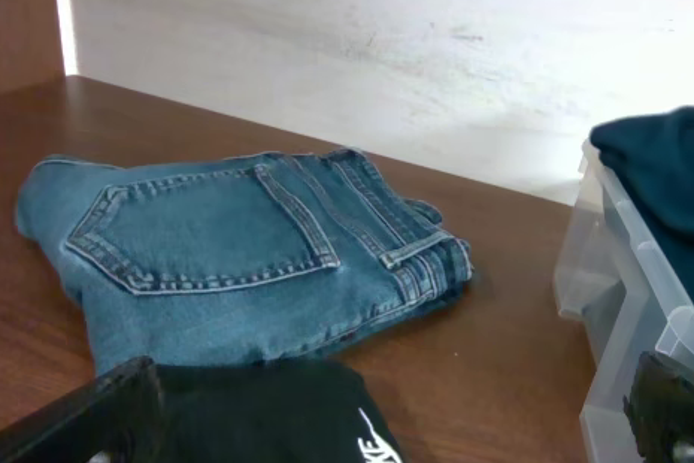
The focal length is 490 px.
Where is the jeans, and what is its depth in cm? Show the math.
Location: (239, 260)
Endpoints: (52, 264), (467, 256)
Apparent size = sqrt((467 - 52)**2 + (264 - 256)**2) = 415 px
Physical size ~ 26.4 cm
Depth = focal length * physical size / apparent size = 490 * 26.4 / 415 = 31.2 cm
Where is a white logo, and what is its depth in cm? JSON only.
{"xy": [378, 451], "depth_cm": 23.0}
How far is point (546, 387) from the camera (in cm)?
34.2
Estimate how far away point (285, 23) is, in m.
0.59
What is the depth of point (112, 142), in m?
0.53
